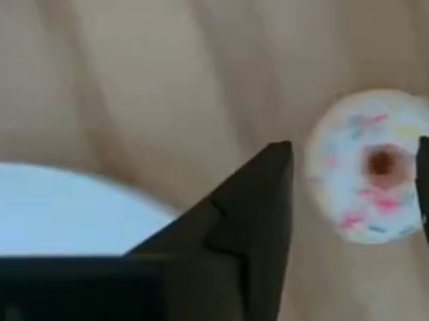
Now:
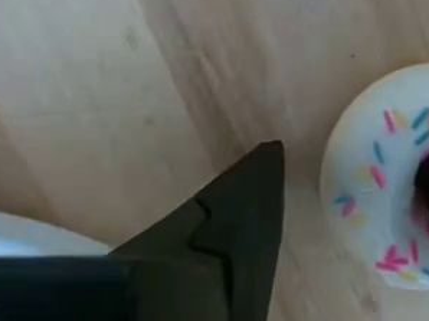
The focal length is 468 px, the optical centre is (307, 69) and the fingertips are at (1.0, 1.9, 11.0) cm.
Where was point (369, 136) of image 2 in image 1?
[339, 132]
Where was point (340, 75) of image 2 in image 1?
[323, 94]
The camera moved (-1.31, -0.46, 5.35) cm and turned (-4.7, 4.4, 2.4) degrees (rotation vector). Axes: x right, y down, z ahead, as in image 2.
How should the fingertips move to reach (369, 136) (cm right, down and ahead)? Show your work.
Same point in image 1: (339, 132)
Lens distortion: small
With the camera's turn undone = (339, 132) rotated by (4.7, -4.4, -2.4) degrees = (305, 93)
Disparity in x = 305 - 369 = -64 px
Pixels from centre = 305 - 307 = -2 px
Depth = (focal length * move right - pixels from centre * move ahead) / disparity = (468 * (-1.31) - (-2) * 5.35) / (-64) = (-613.08 - (-10.7)) / (-64) = -602.38 / (-64) = 9.4 cm
Right of the camera = (x - centre x) * depth / focal length = (369 - 307) * 9.4 / 468 = 1.2 cm
Down from the camera = (y - centre y) * depth / focal length = (136 - 69) * 9.4 / 468 = 1.3 cm
Offset = (right, down, depth) - fingertips = (1.2, 1.3, 9.4) - (1.0, 1.9, 11.0) = (0.2, -0.6, -1.6) cm
Is that point where the fingertips would close? maybe
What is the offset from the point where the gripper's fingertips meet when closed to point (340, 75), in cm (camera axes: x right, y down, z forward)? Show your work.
Same point in image 1: (323, 94)
Lens distortion: small
With the camera's turn undone = (323, 94) rotated by (4.7, -4.4, -2.4) degrees = (287, 56)
Disparity in x = 287 - 340 = -53 px
Pixels from centre = 287 - 307 = -20 px
Depth = (focal length * move right - pixels from centre * move ahead) / disparity = (468 * (-1.31) - (-20) * 5.35) / (-53) = (-613.08 - (-107)) / (-53) = -506.08 / (-53) = 9.5 cm
Right of the camera = (x - centre x) * depth / focal length = (340 - 307) * 9.5 / 468 = 0.7 cm
Down from the camera = (y - centre y) * depth / focal length = (75 - 69) * 9.5 / 468 = 0.1 cm
Offset = (right, down, depth) - fingertips = (0.7, 0.1, 9.5) - (1.0, 1.9, 11.0) = (-0.3, -1.8, -1.5) cm
Is that point where the fingertips would close? no
